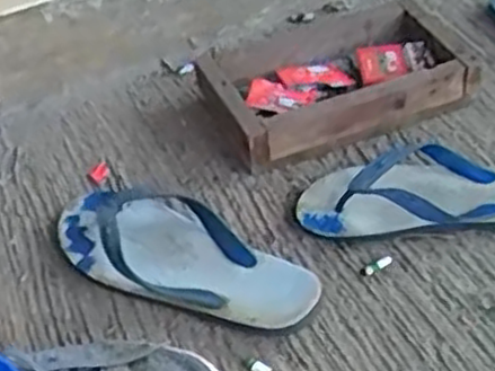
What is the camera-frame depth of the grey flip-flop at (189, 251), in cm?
73.0
